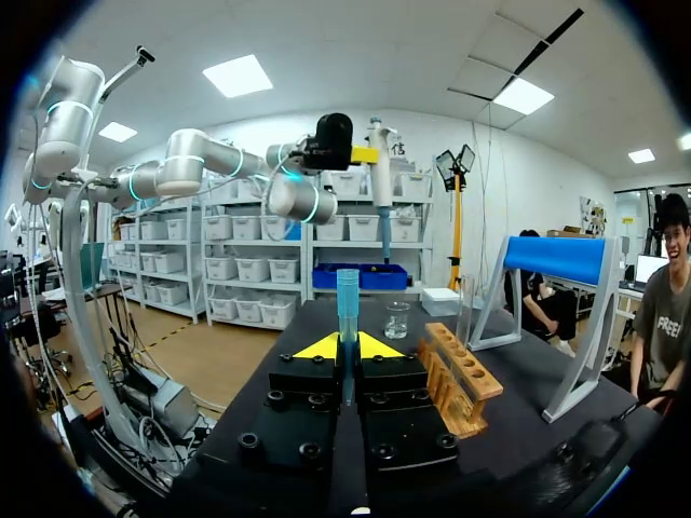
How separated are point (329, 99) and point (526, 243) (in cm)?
268.2

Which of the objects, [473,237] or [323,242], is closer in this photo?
[323,242]

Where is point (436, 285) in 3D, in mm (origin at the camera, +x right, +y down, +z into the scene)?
(1009, 378, 2501)

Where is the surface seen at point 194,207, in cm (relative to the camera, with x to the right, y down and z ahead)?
(-184.6, -53.9, 222.5)

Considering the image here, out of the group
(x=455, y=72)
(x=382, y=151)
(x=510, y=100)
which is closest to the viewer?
(x=382, y=151)

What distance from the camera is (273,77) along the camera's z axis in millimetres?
1726

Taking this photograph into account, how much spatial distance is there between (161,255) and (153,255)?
17.5 cm

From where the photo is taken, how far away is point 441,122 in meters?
2.414

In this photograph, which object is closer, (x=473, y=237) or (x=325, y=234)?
(x=325, y=234)

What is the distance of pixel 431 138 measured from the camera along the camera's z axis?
2434mm

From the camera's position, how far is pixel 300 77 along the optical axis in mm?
1781

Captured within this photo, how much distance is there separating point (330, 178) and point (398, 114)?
1.222 m

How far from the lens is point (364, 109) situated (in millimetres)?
2429

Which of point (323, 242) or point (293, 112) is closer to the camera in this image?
point (323, 242)

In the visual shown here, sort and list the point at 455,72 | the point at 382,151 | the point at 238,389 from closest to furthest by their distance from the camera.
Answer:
the point at 382,151
the point at 238,389
the point at 455,72

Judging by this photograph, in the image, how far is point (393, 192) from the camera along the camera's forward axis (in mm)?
2057

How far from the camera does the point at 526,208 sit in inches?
96.10

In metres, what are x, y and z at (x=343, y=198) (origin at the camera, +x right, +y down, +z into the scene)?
(-0.054, -0.494, 2.010)

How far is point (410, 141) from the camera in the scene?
2443 millimetres

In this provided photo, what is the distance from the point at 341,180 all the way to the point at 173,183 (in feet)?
5.720

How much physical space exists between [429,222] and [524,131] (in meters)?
2.257

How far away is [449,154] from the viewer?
190.3 centimetres

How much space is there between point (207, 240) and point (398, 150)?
2347 mm
